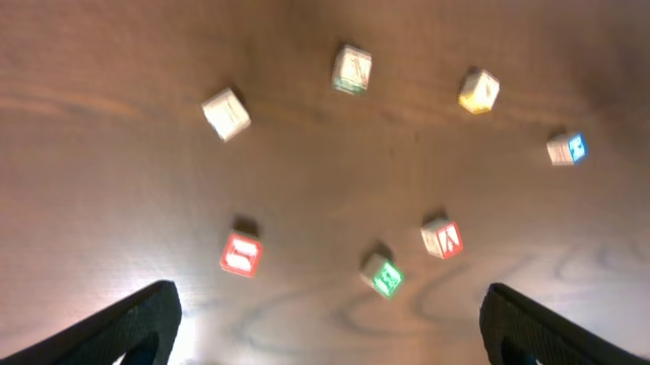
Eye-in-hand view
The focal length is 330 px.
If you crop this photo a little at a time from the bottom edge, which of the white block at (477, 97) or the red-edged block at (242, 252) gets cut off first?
the red-edged block
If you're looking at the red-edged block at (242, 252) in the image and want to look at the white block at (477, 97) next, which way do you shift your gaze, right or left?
right
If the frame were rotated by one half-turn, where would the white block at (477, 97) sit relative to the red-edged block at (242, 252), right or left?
left
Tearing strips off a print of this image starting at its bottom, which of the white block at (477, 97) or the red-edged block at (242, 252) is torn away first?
the red-edged block
